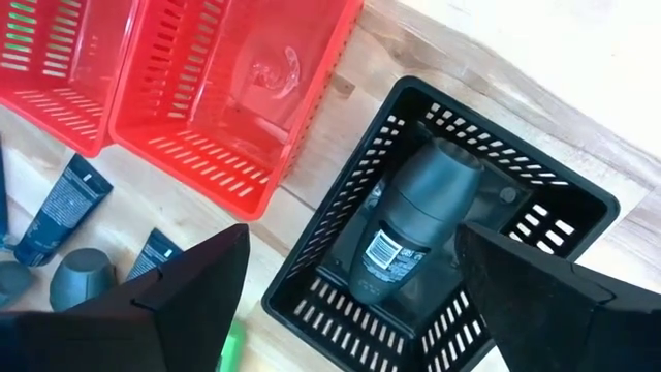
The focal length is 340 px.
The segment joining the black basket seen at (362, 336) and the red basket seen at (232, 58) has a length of 205 mm.
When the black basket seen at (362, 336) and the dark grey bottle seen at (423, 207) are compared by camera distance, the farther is the black basket.
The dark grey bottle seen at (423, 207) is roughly 41 mm across.
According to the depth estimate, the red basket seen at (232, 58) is 235 mm from the camera.
